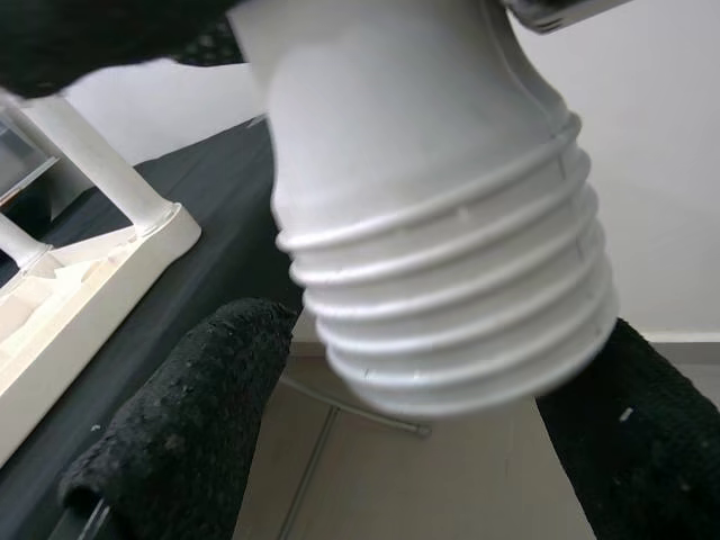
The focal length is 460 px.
Which of the spot at pixel (177, 352) or the spot at pixel (15, 417) is the shorter distance from the camera?
=> The spot at pixel (177, 352)
Which of the spot at pixel (515, 47) or the spot at pixel (299, 477) is the shorter distance from the camera?
=> The spot at pixel (515, 47)
Report the point-to-point distance between the spot at pixel (299, 477) and the spot at pixel (515, 47). (in inches) No need to be exact. Write numbers in words.
=> Thirty-five inches
Tell me the distance from the viewpoint to the spot at pixel (573, 234). (in inches) No need to be exact. Write numbers in words.
=> Two inches
